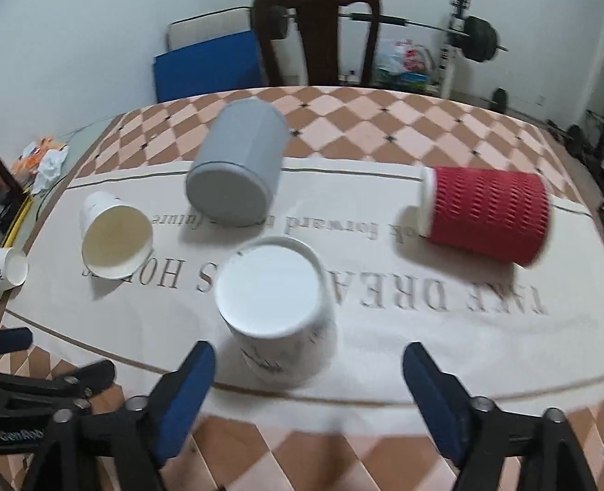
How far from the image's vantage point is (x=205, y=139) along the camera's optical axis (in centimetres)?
19.3

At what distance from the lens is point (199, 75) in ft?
3.080

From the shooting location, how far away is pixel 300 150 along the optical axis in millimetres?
291

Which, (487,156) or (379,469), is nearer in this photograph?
(379,469)

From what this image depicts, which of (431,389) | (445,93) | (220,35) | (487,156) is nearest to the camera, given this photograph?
(431,389)

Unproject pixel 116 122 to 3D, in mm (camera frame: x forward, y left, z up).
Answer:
(414, 345, 238)

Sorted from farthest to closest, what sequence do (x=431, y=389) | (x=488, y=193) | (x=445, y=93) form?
(x=445, y=93)
(x=488, y=193)
(x=431, y=389)

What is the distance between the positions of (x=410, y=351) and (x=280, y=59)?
7.583 ft

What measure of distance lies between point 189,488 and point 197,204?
20.8 cm

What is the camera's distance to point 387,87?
1572 millimetres

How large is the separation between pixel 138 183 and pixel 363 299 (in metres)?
0.276

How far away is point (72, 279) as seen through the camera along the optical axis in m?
0.218

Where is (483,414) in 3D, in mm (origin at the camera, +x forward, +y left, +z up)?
(58, -52, -47)

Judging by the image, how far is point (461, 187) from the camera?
0.546 ft

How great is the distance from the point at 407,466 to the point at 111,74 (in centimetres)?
119.8

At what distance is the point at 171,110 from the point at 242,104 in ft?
0.863

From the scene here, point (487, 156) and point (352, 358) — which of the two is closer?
point (352, 358)

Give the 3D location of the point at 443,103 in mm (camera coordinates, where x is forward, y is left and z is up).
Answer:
(361, -215, 226)

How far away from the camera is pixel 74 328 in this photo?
0.613 feet

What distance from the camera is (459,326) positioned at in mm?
172

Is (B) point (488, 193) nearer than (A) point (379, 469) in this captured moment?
No

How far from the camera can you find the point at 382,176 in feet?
0.857

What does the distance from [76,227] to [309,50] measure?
2.778 ft
